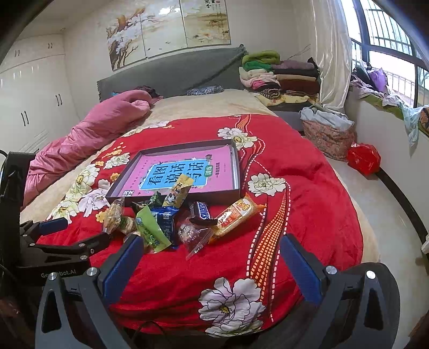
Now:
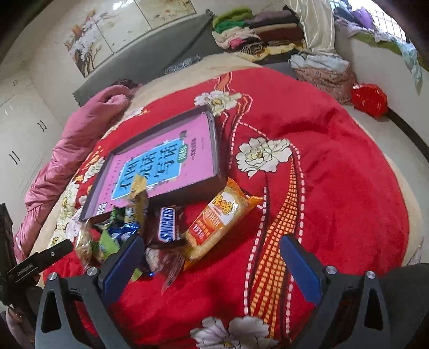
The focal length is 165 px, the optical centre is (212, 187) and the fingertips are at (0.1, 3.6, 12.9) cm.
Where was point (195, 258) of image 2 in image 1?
[219, 234]
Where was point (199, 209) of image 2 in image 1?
[222, 207]
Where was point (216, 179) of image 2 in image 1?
[236, 191]
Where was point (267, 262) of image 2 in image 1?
[263, 245]
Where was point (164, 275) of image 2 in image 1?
[190, 246]
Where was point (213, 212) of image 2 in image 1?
[236, 208]
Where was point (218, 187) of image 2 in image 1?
[237, 197]
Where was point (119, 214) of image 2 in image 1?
[159, 199]
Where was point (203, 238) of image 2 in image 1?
[227, 223]
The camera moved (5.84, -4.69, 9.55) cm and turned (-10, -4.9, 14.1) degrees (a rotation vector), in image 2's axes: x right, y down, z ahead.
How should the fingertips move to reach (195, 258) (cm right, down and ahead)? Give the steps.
Match in image 1: (219, 234)
Lens distortion: small
Without the rotation = (219, 234) rotated by (10, 4.9, -14.1) degrees = (240, 200)
Disparity in y = 200 - 258 = -58 px
Pixels from centre = 200 - 187 = 13 px
Depth = (focal length * move down - pixels from centre * move ahead) / disparity = (165 * (-4.69) - 13 * 9.55) / (-58) = (-773.85 - 124.15) / (-58) = -898 / (-58) = 15.5 cm
Right of the camera: about -1.8 cm
Down from the camera: about 7.1 cm
From the fingertips = (right, down, depth) - fingertips = (-1.8, 7.1, 15.5) - (0.1, 3.6, 12.9) = (-1.9, 3.5, 2.6) cm
Between the fingers? no
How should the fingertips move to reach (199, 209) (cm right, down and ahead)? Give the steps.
Match in image 1: (222, 207)
Lens distortion: small
Without the rotation = (222, 207) rotated by (10, 4.9, -14.1) degrees = (237, 174)
Disparity in x = 237 - 199 = 38 px
Pixels from centre = 237 - 212 = 25 px
Depth = (focal length * move right - pixels from centre * move ahead) / disparity = (165 * 5.84 - 25 * 9.55) / 38 = (963.6 - 238.75) / 38 = 724.85 / 38 = 19.1 cm
Right of the camera = (x - centre x) * depth / focal length = (199 - 212) * 19.1 / 165 = -1.5 cm
Down from the camera = (y - centre y) * depth / focal length = (209 - 187) * 19.1 / 165 = 2.5 cm
From the fingertips = (right, down, depth) - fingertips = (-1.5, 2.5, 19.1) - (0.1, 3.6, 12.9) = (-1.6, -1.1, 6.2) cm
Between the fingers? no
